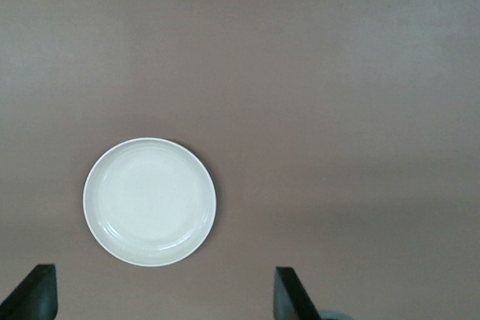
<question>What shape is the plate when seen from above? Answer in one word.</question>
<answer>Round</answer>
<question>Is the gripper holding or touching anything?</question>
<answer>No, the gripper's fingers are open and nothing is between them.</answer>
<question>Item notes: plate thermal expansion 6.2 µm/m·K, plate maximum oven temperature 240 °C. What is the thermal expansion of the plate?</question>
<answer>The plate's thermal expansion is 6.2 µm/m·K.</answer>
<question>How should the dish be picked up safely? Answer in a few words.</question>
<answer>Grip the rim gently, keep it level.</answer>
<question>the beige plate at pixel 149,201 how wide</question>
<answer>~20.0 centimeters</answer>
